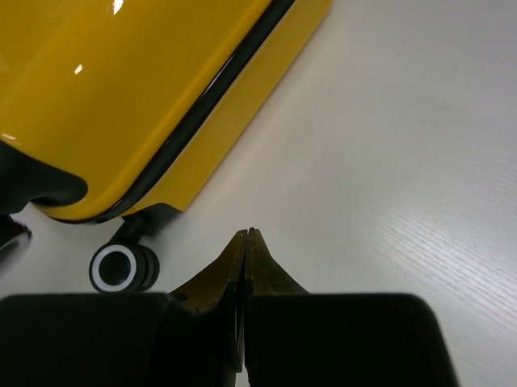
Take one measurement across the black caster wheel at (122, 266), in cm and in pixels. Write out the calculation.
True span: about 6.6 cm
Endpoints: (90, 266), (158, 266)
Span in pixels = 158 - 90 = 68 px
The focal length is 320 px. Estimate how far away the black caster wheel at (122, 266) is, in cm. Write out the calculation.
Distance = focal length * true span / span in pixels = 320 * 6.6 / 68 = 31.1 cm
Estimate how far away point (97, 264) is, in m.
0.31
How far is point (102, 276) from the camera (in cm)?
31.2
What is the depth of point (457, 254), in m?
0.28
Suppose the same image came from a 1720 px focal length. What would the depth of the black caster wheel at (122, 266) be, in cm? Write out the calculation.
Distance = focal length * true span / span in pixels = 1720 * 6.6 / 68 = 166.9 cm
